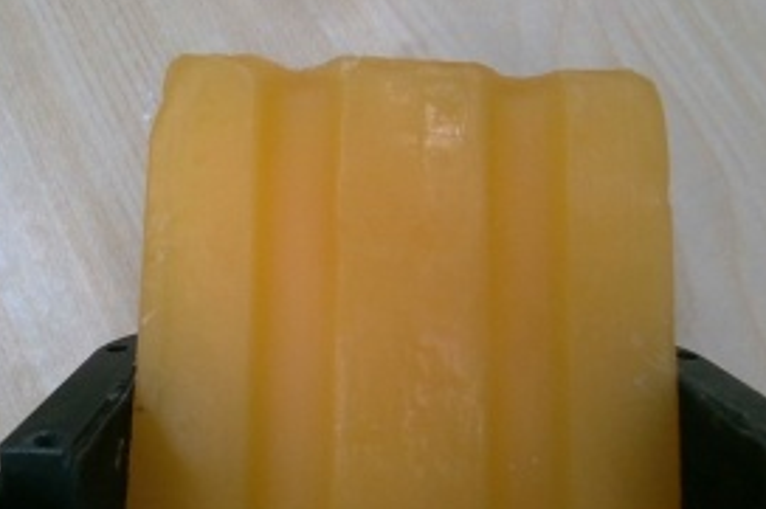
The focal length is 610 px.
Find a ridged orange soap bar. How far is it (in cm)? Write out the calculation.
Position in the image: (401, 352)
Opposite edges: (136, 357), (674, 357)
Apparent size = 674 − 136 = 538 px
Physical size ≈ 6.7 cm
Distance = focal length × physical size ÷ apparent size = 610 × 6.7 ÷ 538 = 7.6 cm
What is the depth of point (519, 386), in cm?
7.4
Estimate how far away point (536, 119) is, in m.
0.079
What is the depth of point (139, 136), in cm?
14.2
